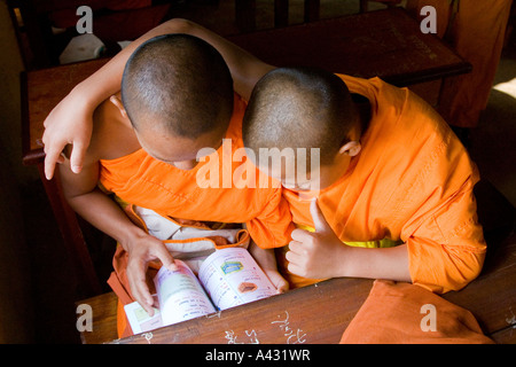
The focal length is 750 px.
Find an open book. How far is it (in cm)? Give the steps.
Location: (204, 290)
Edges: (127, 315), (262, 270)
Size in the image = √((262 − 127)² + (315 − 270)²) = 142 px
True size ≈ 25.0 cm
Distance from the camera = focal length × true size ÷ size in the image = 750 × 25.0 ÷ 142 = 132.0 cm
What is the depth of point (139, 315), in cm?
130.2
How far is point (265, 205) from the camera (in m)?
1.37
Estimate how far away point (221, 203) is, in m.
1.37
